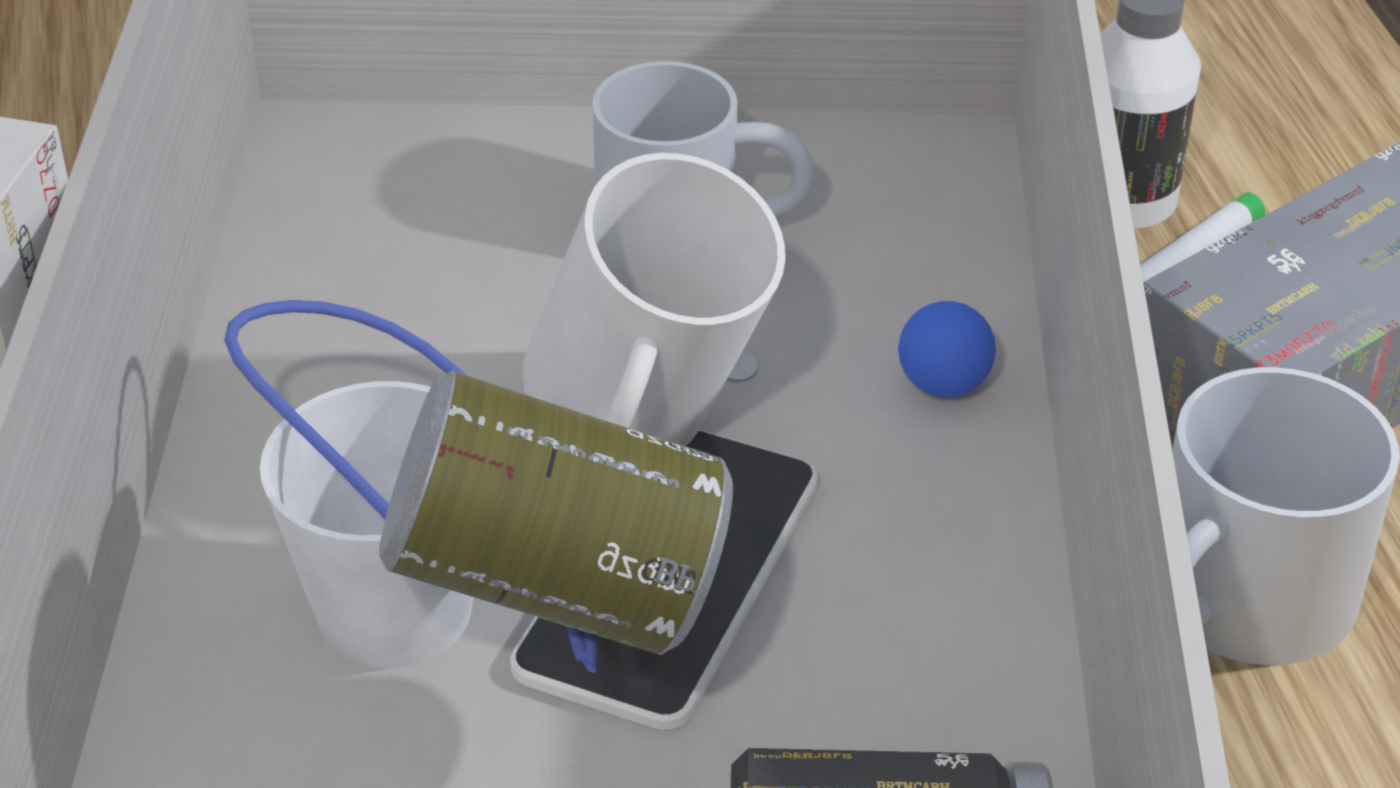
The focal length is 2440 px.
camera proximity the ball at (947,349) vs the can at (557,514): the can
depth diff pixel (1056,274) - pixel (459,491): 237 millimetres
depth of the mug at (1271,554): 929 millimetres
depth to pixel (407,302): 1129 millimetres
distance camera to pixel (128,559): 995 millimetres
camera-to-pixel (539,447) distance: 837 millimetres
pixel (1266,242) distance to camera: 1060 millimetres
